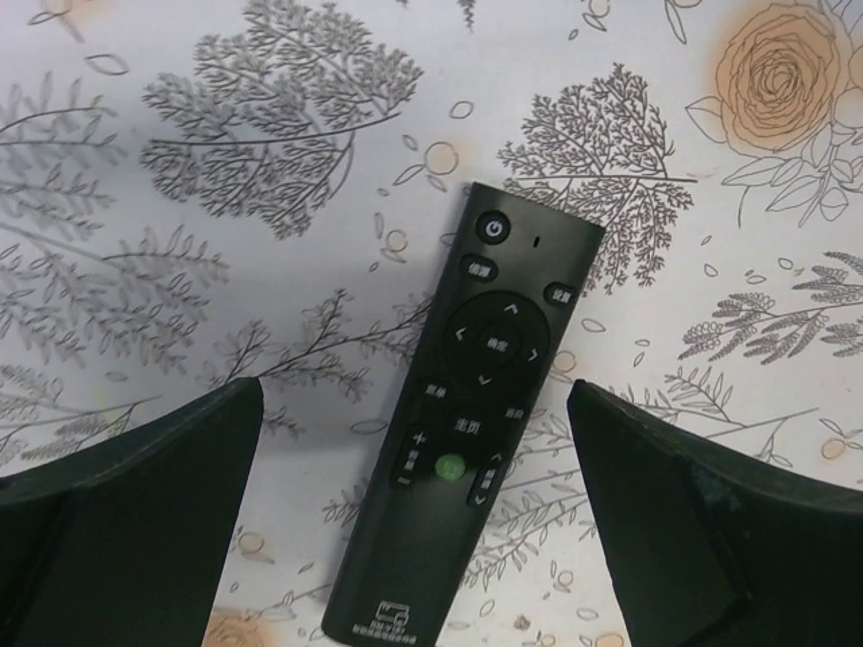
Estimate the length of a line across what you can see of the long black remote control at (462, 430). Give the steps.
Actual size ≈ 3.7 cm
Opposite edges: (397, 408), (514, 449)
Size in pixels = √((514 - 397)² + (449 - 408)²) = 124 px
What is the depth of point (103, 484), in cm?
7.6
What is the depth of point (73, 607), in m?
0.07
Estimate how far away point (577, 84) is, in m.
0.14
